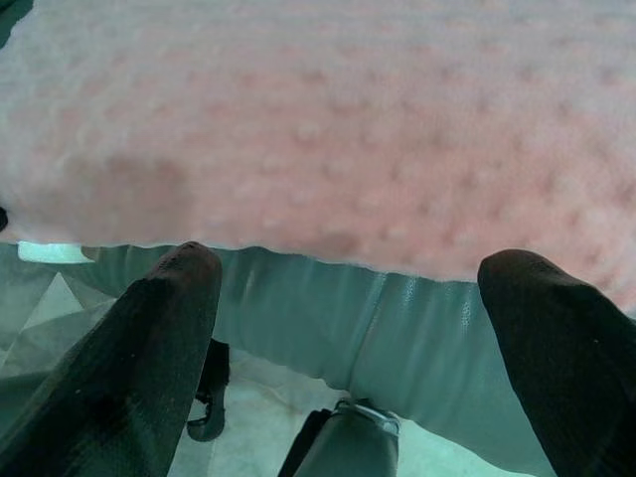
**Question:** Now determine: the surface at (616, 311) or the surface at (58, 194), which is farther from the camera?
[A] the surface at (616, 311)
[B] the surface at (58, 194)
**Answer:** B

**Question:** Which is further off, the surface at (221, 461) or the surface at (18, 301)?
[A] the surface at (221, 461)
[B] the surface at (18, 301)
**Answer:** B

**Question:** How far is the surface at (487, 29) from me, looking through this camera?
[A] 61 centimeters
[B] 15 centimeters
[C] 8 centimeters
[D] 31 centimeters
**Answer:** B

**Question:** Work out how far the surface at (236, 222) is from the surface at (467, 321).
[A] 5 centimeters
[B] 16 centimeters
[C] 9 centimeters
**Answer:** B

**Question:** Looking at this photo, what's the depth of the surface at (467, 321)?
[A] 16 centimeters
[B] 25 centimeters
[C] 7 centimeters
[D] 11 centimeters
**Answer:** B

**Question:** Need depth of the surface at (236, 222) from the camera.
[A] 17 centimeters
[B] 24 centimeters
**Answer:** A

